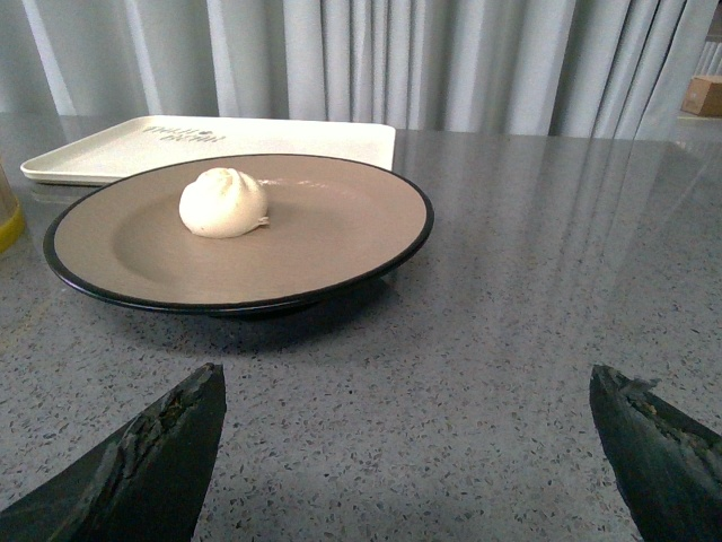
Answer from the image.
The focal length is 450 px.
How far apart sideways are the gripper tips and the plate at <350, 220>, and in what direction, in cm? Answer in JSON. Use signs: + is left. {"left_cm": 1.7}
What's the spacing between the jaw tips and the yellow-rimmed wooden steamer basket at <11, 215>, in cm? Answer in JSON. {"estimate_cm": 38.0}
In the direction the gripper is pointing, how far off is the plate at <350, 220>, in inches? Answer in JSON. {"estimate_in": 8.8}
